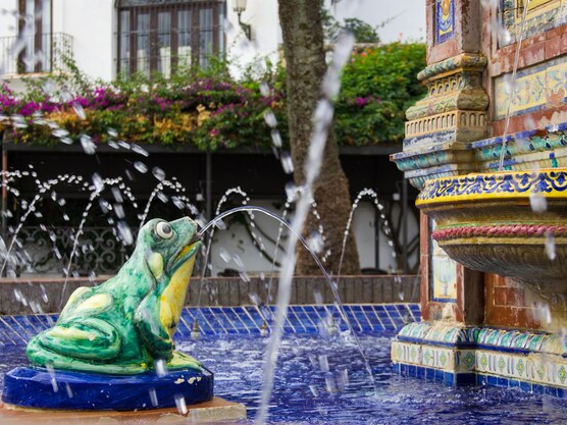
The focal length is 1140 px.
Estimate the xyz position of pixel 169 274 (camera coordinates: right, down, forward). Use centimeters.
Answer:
(-50, 27, 501)

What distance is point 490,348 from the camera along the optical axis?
6.75 meters

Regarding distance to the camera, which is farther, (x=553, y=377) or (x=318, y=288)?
(x=318, y=288)

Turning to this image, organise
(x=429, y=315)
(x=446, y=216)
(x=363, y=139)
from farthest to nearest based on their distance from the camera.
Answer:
1. (x=363, y=139)
2. (x=429, y=315)
3. (x=446, y=216)

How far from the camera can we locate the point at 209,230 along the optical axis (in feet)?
57.8

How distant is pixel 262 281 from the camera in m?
10.5

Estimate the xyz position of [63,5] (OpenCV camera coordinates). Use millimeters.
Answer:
(-4826, -4546, 25053)

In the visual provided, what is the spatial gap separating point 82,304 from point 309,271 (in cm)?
822

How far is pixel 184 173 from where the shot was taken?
18.5 meters

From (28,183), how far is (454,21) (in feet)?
41.2

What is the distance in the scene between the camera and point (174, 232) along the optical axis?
5.06 metres

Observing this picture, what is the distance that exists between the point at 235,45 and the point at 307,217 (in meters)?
10.3

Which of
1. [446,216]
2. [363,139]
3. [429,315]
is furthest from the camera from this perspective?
[363,139]

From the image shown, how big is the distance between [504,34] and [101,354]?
338 cm

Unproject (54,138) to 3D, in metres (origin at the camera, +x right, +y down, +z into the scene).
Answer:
(-3.45, -1.12, 17.17)

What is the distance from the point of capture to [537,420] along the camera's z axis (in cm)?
518

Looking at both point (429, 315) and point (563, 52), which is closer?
point (563, 52)

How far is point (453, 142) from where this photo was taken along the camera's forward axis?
22.3ft

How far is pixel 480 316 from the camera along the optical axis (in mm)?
7014

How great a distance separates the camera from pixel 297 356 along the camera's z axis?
8.01 meters

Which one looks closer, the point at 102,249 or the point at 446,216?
the point at 446,216

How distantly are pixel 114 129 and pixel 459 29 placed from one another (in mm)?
10965

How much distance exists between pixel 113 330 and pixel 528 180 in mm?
2117
